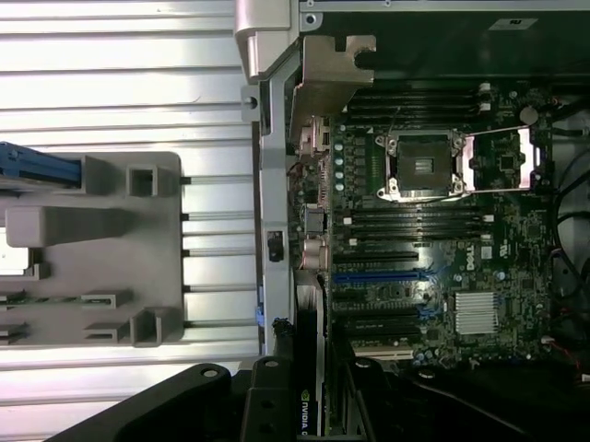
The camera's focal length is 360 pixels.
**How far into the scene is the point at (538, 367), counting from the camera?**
379 millimetres.

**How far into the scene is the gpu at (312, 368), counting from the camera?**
135 millimetres.

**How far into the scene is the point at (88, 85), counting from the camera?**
393 millimetres.

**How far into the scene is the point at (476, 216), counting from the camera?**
384 millimetres.

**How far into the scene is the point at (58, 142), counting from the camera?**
395 millimetres.

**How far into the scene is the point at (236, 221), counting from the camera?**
401 millimetres.

